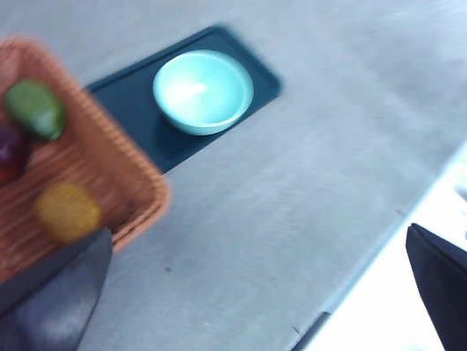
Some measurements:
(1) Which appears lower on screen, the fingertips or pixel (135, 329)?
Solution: In the image, pixel (135, 329) appears lower than the fingertips.
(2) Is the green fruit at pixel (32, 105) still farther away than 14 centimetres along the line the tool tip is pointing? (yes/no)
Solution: Yes.
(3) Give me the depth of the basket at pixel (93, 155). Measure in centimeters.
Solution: From the viewpoint of this photo, the basket is 47.7 centimetres away.
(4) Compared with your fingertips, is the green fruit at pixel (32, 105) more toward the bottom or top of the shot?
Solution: The green fruit at pixel (32, 105) is closer to the top edge than the fingertips.
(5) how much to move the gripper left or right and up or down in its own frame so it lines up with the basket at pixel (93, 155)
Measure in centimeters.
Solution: The alignment correction needed for the basket at pixel (93, 155) in the gripper frame is 20.1 centimetres left and 11.3 centimetres down.
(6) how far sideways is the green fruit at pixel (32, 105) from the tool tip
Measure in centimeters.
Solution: The arm's lateral step to align the jaws with the green fruit at pixel (32, 105) is 25.4 centimetres left.
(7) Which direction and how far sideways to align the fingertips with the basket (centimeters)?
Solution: The TCP must translate sideways to align with the basket, by 20.1 centimetres left.
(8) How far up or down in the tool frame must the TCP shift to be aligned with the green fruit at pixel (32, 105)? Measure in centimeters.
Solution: The up/down move of the end effector in its own frame that lines it up with the green fruit at pixel (32, 105) is 4.8 centimetres down.
